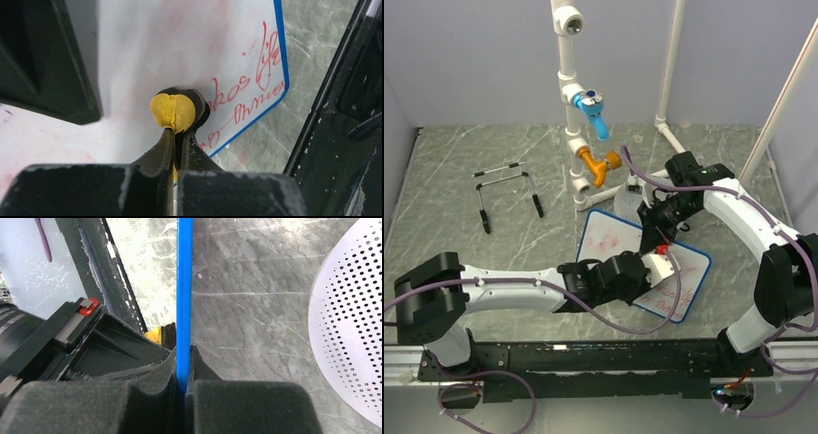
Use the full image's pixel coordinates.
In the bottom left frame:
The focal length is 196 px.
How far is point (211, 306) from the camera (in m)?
0.28
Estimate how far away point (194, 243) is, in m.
0.27
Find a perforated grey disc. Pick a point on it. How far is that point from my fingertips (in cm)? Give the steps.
Where the fingertips would meet: pixel (187, 349), depth ≈ 14.9 cm
Perforated grey disc: pixel (351, 316), depth ≈ 14.7 cm
Forward = object depth − fingertip depth = 14.7 − 14.9 = -0.2 cm
Right of the fingertips ≈ 12.5 cm
Down from the fingertips ≈ -2.5 cm
Straight-line distance = √(forward² + right² + down²) = √((-0.2)² + 12.5² + (-2.5)²) = 12.7 cm
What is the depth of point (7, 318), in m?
0.13
